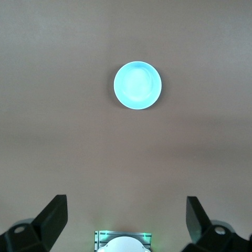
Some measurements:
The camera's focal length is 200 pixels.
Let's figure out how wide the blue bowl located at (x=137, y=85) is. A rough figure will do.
13 centimetres
